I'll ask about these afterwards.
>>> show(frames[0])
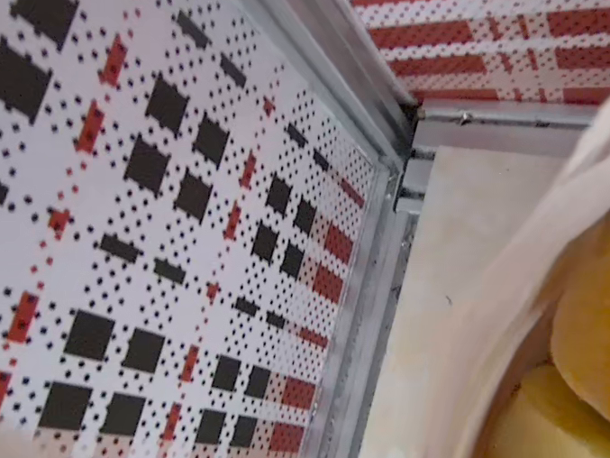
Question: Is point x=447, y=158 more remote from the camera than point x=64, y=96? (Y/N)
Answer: Y

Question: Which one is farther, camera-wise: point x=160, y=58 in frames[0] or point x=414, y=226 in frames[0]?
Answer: point x=414, y=226 in frames[0]

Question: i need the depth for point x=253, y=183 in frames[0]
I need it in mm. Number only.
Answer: 386

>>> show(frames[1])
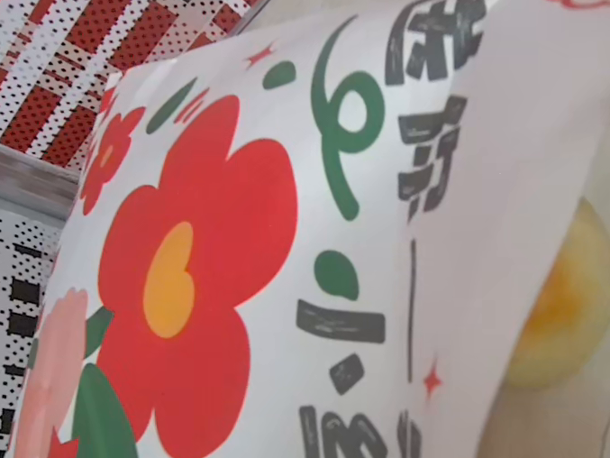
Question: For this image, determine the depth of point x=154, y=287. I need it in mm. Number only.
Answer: 187

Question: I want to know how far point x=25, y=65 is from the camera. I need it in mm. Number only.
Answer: 530

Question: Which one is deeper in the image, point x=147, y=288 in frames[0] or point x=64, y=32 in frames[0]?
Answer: point x=147, y=288 in frames[0]

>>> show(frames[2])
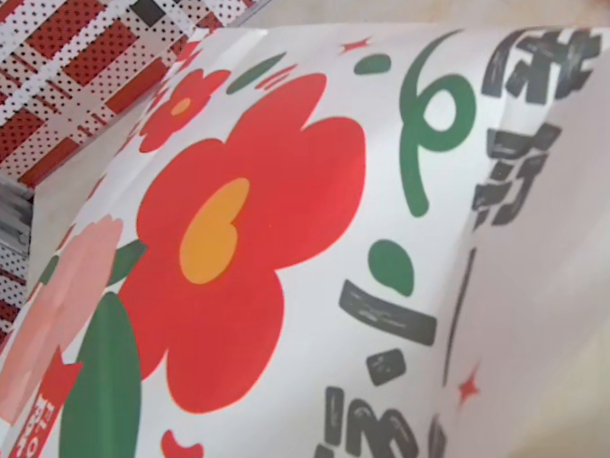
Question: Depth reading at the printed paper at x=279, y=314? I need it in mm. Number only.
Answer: 145

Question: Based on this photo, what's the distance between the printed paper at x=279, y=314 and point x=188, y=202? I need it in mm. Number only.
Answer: 60

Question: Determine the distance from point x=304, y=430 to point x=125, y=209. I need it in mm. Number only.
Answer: 116

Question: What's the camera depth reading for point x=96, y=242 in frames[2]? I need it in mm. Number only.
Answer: 222

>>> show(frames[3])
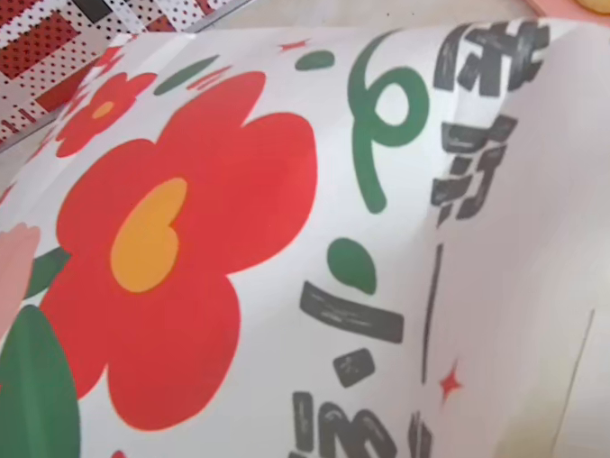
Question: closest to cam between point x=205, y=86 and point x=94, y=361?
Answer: point x=94, y=361

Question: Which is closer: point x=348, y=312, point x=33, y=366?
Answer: point x=348, y=312

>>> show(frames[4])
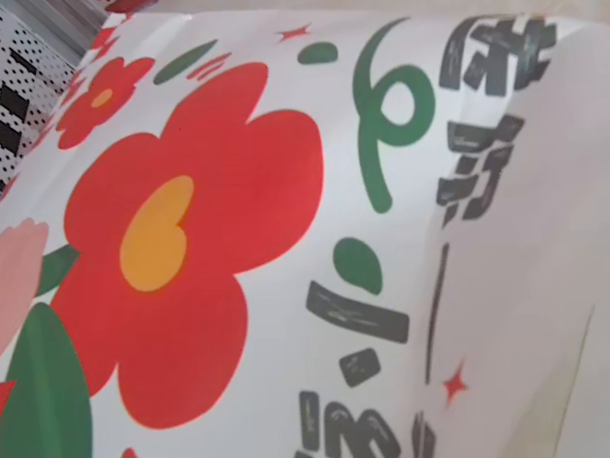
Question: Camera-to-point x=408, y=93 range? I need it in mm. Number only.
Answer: 146

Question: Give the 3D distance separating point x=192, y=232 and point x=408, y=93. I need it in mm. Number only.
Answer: 62

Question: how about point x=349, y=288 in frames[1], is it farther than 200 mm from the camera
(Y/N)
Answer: N

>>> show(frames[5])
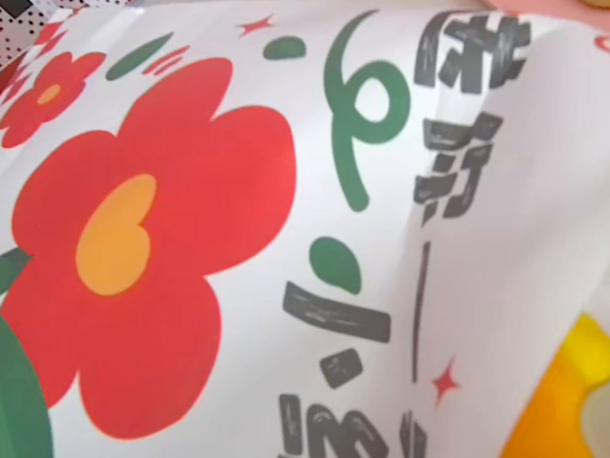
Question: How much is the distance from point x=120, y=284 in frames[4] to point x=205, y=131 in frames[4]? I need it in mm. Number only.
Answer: 44

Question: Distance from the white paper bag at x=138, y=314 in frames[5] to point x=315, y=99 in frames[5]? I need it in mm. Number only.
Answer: 64

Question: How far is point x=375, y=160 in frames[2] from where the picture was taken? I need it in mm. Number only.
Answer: 146

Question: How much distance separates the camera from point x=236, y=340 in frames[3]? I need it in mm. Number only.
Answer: 139

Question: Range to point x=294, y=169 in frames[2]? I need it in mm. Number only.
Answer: 164

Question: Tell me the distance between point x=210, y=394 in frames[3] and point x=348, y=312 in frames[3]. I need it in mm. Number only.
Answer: 36

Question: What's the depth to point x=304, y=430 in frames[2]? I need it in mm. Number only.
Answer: 128

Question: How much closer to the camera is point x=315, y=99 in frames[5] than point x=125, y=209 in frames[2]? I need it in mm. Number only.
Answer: 63

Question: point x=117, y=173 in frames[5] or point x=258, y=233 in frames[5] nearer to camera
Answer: point x=258, y=233 in frames[5]

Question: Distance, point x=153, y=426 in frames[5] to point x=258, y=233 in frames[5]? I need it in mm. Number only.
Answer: 46

